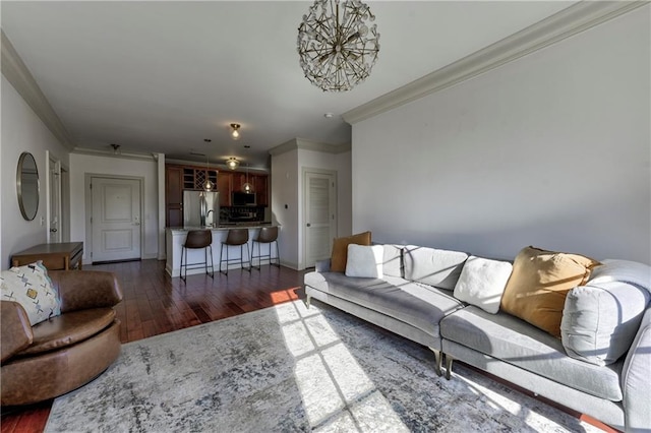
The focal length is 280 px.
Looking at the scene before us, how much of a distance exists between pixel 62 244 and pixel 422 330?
4.67 m

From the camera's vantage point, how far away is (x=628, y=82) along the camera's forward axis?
1965 mm

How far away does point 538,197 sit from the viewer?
240 centimetres

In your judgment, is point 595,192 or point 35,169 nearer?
point 595,192

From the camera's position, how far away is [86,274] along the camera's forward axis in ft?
7.63

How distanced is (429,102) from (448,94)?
0.74 feet

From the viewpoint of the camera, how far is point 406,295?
8.16 feet

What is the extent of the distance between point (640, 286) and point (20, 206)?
5269 millimetres

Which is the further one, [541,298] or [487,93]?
[487,93]

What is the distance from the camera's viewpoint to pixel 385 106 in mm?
3646

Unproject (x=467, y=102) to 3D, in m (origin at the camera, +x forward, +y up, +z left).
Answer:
(2.87, 1.18, -1.46)

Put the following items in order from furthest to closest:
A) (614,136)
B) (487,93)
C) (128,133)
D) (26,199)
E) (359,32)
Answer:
(128,133), (26,199), (487,93), (614,136), (359,32)

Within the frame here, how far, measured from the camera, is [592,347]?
4.72 feet

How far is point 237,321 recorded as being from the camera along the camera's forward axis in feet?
9.93

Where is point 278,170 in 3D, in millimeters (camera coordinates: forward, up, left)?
(6320, 1050, 1074)

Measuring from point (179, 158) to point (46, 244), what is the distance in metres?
4.01

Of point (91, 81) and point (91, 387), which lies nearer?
point (91, 387)

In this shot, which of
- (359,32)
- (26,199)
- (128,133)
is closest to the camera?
(359,32)

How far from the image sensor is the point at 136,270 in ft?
18.3

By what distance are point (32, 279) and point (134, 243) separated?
540 cm

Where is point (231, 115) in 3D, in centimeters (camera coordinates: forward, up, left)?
(412, 150, 139)

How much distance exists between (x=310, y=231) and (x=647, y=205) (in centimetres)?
467

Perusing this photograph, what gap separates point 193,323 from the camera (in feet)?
9.82
